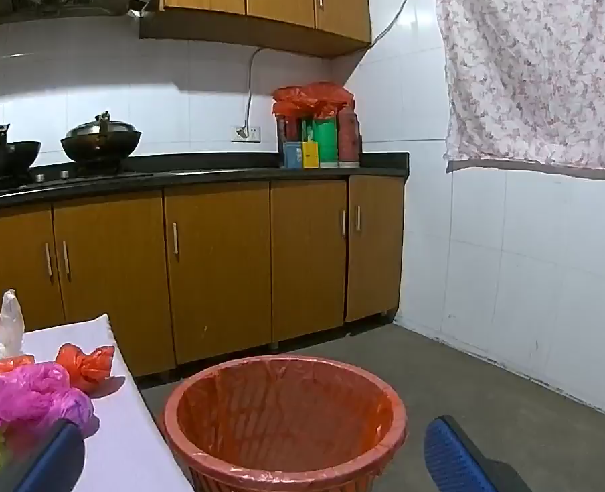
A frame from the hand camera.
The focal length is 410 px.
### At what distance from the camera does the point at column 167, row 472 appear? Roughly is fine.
Close to 0.31 meters.

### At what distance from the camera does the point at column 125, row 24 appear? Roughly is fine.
Close to 1.63 meters.

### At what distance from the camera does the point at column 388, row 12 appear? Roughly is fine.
Close to 1.86 meters.

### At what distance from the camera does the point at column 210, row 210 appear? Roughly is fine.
Close to 1.42 meters.

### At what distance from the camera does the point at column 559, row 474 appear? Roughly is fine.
Close to 0.87 meters.

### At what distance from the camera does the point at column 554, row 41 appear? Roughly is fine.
Close to 1.18 meters.

